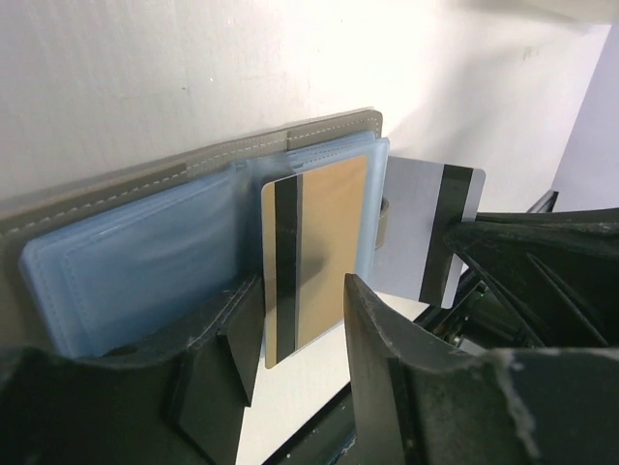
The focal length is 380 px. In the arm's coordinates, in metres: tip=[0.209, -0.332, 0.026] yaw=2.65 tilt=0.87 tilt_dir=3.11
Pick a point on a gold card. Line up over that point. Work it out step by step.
Gold card: pixel (312, 208)
Spot straight below the gripper: (294, 272)
Offset right in the picture ≈ 0.010 m
Offset up in the picture ≈ 0.025 m
Picture right, in the arm's axes = (cos(yaw), sin(yaw)) = (cos(2.65), sin(2.65)) = (-0.882, 0.472)
Picture up, in the arm's axes = (-sin(yaw), cos(yaw)) = (-0.472, -0.882)
Move = offset right × picture right + offset up × picture up = 0.010 × (-0.882, 0.472) + 0.025 × (-0.472, -0.882) = (-0.021, -0.017) m
Target = tip + move = (0.209, -0.332) + (-0.021, -0.017) = (0.188, -0.349) m
Distance to move = √((-0.021)² + (-0.017)²) = 0.027 m
Lined up to begin with (within 0.02 m)? 0.027 ≥ 0.02, so no
